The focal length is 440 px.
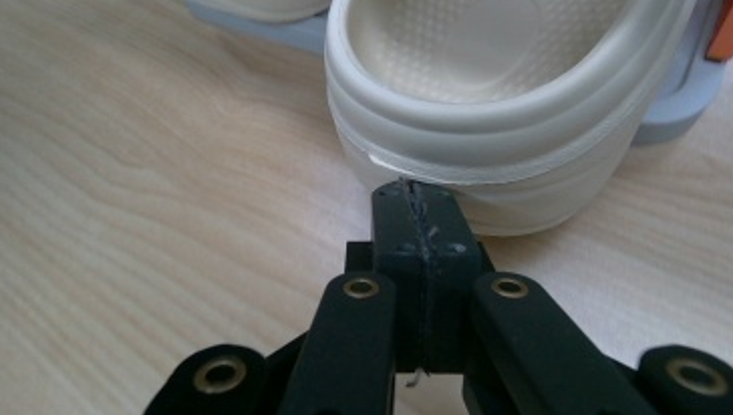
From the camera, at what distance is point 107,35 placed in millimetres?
233

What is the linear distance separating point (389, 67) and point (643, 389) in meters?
0.096

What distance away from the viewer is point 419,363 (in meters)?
0.082

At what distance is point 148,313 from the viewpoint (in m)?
0.159

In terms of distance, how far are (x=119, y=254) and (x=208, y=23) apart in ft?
0.401

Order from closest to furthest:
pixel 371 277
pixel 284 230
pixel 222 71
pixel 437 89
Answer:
pixel 371 277
pixel 437 89
pixel 284 230
pixel 222 71

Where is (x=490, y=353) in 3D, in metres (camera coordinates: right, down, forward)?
(0.018, 0.022, 0.065)

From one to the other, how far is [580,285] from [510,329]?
0.269ft

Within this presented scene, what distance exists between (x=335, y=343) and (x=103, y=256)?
0.494 feet

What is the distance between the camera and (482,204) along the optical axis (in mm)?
105

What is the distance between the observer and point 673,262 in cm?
12.8

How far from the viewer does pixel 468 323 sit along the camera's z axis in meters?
0.078

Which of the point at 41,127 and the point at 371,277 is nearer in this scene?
the point at 371,277

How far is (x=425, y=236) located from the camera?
3.29 inches

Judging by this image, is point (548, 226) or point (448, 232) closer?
point (448, 232)

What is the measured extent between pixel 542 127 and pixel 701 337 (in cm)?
8.4

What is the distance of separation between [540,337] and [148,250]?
15.4cm

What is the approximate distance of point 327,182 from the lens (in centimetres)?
16.6

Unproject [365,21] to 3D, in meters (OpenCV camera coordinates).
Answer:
(0.000, -0.051, 0.117)

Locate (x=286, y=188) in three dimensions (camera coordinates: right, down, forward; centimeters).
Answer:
(-3.0, -0.7, 16.8)

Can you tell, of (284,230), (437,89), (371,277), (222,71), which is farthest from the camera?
(222,71)

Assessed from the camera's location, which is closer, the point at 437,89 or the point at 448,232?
the point at 448,232

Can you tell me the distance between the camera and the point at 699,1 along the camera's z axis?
0.491ft
